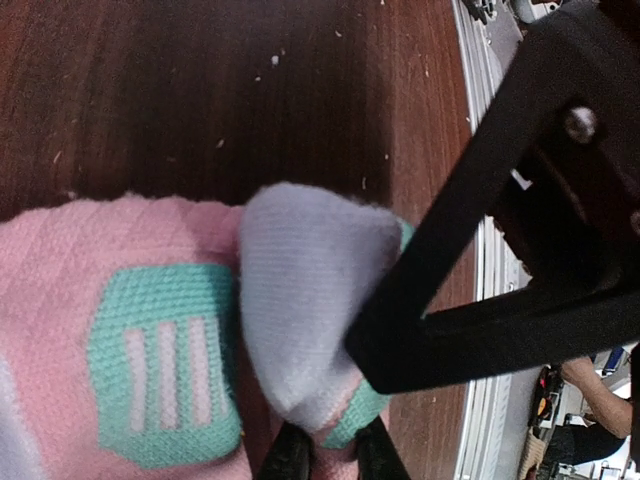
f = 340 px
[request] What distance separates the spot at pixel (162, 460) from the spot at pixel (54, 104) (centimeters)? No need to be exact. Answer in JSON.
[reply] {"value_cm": 9}
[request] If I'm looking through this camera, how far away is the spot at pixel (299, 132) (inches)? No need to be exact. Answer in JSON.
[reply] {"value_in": 4}
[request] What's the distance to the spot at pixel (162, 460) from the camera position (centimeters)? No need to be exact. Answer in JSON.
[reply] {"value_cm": 7}
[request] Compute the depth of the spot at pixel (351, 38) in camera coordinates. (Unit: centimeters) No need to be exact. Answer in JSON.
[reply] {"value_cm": 14}
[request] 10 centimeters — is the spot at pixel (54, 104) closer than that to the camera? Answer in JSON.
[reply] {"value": true}
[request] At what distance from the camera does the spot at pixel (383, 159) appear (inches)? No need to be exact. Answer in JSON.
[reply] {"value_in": 6}
